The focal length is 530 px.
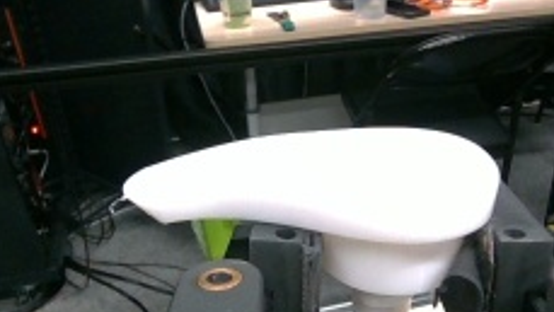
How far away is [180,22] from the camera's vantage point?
1.605m

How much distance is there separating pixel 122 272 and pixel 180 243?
19.8 centimetres

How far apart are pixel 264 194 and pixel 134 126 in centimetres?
165.8

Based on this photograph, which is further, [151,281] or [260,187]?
[151,281]

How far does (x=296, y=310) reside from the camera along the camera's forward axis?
3.33 inches

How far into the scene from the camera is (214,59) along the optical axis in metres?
1.016

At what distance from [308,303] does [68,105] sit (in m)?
1.967

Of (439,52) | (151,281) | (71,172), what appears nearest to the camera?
(439,52)

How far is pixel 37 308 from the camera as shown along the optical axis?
59.18 inches

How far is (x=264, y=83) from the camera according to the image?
1.853m

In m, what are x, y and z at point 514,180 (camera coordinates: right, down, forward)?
(0.895, 0.091, 1.896)

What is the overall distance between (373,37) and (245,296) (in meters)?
1.068

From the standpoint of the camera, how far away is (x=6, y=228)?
4.718ft

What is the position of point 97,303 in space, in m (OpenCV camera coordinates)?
(-0.494, 0.413, 1.508)

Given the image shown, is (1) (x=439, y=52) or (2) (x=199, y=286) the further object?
(1) (x=439, y=52)

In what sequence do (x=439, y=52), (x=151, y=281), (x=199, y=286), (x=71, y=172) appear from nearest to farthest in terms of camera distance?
(x=199, y=286) → (x=439, y=52) → (x=151, y=281) → (x=71, y=172)

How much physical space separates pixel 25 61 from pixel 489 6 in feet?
4.646

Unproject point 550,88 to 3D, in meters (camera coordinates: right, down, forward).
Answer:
(1.226, -0.305, 2.246)

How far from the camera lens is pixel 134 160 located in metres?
1.761

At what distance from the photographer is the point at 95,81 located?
3.229ft

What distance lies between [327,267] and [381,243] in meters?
0.012

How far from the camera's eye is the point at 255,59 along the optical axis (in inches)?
40.78

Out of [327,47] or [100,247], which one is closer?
[327,47]
